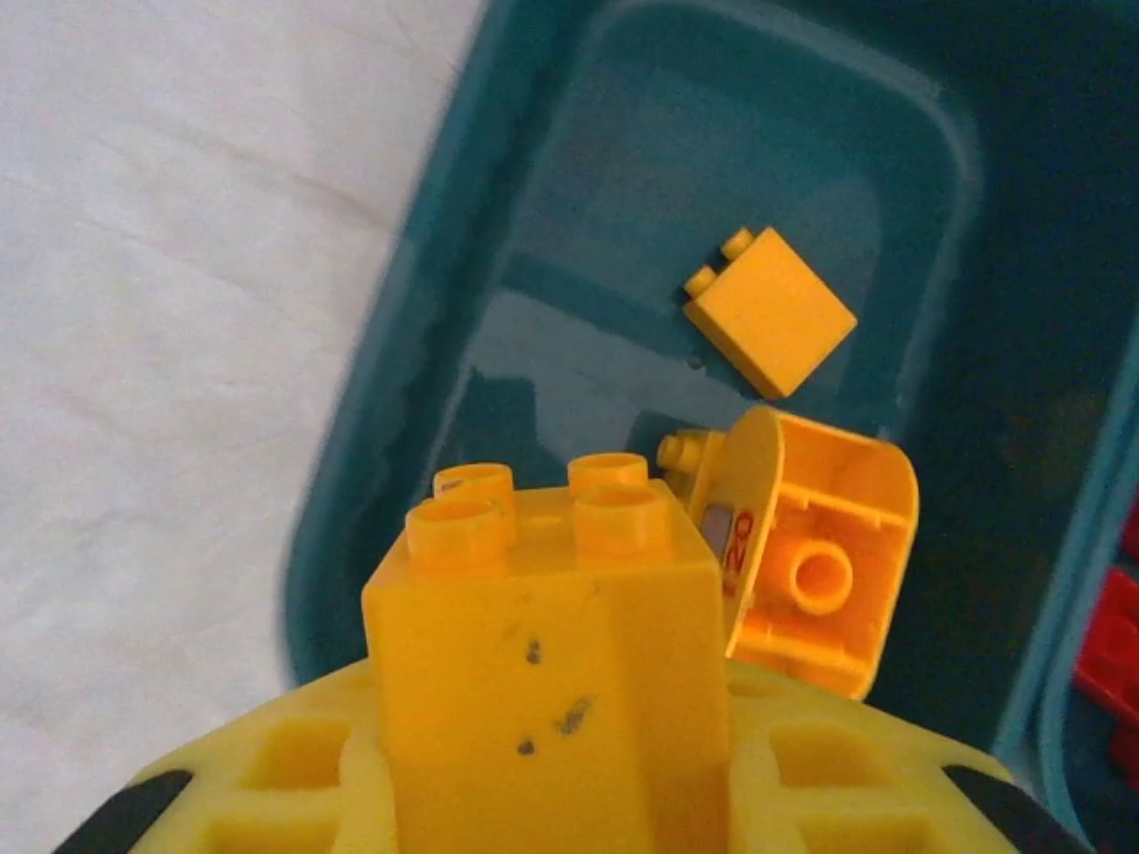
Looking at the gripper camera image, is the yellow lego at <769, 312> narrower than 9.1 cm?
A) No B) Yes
B
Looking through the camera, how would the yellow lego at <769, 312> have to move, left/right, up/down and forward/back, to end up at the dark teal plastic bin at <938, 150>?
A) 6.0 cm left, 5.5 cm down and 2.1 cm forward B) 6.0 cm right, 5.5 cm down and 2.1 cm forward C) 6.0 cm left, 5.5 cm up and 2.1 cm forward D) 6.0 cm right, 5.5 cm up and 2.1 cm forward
D
